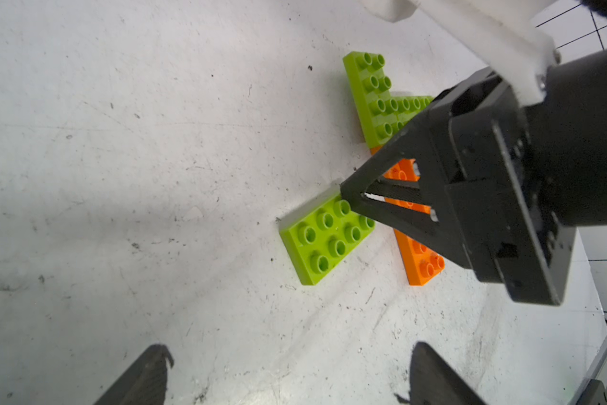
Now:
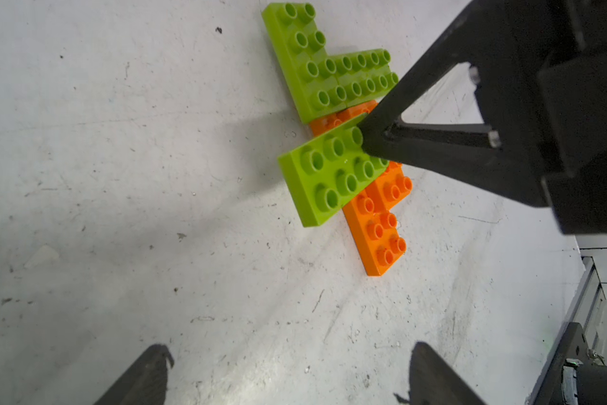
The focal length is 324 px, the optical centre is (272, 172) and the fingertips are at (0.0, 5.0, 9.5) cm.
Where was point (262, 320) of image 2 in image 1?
[328, 300]
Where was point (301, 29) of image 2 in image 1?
[373, 73]
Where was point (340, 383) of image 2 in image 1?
[384, 370]
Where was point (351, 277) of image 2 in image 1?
[396, 282]
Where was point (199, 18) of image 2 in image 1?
[297, 57]
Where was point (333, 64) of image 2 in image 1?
[396, 103]
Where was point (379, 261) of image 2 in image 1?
[422, 273]
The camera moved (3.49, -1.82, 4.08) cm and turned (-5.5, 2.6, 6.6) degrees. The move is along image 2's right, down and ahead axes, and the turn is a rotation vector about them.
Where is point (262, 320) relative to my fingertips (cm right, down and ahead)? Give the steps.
In image 1: (328, 300)
Lens distortion: small
Without the rotation = (328, 300) rotated by (5.5, -2.6, -6.6) degrees = (323, 258)
Disparity in y = 258 - 320 = -62 px
Pixels from centre = 258 - 172 = 86 px
Depth = (focal length × move down - pixels from centre × move ahead) / disparity = (324 × (-1.82) - 86 × 4.08) / (-62) = (-589.68 - 350.88) / (-62) = -940.56 / (-62) = 15.2 cm
Right of the camera ≈ -0.5 cm
Down from the camera ≈ 6.5 cm
From the fingertips = (right, down, depth) - fingertips = (-0.5, 6.5, 15.2) - (0.0, 5.0, 9.5) = (-0.5, 1.5, 5.7) cm
Would closing now pinch that exact spot? no
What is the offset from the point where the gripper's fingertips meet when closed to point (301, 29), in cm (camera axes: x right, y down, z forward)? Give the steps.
In image 1: (373, 73)
Lens distortion: small
Without the rotation = (373, 73) rotated by (5.5, -2.6, -6.6) degrees = (346, 29)
Disparity in x = 346 - 301 = 45 px
Pixels from centre = 346 - 272 = 74 px
Depth = (focal length × move right - pixels from centre × move ahead) / disparity = (324 × 3.49 - 74 × 4.08) / 45 = (1130.76 - 301.92) / 45 = 828.84 / 45 = 18.4 cm
Right of the camera ≈ 1.6 cm
Down from the camera ≈ -7.6 cm
From the fingertips = (right, down, depth) - fingertips = (1.6, -7.6, 18.4) - (0.0, 5.0, 9.5) = (1.6, -12.6, 8.9) cm
Would closing now pinch that exact spot? no
